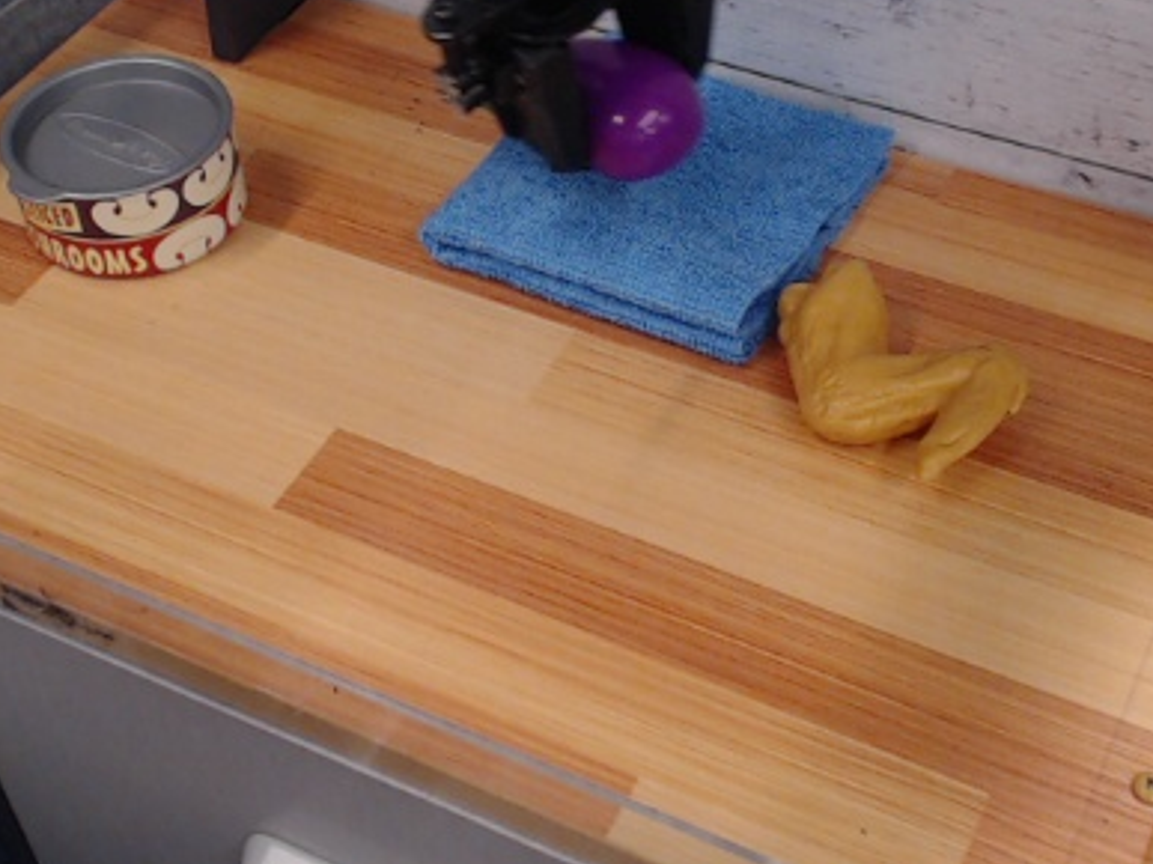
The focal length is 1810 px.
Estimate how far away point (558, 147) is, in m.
0.482
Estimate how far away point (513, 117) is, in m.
0.498
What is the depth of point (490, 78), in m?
0.460
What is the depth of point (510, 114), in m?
0.497
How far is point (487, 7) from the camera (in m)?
0.441
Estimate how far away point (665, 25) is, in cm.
50.2
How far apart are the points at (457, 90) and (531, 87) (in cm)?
1.9
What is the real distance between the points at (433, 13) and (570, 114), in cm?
5.2
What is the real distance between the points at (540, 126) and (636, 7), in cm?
5.8
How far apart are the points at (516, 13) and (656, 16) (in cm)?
6.1
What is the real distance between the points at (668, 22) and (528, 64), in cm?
6.3
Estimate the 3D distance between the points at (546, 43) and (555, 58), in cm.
0.5
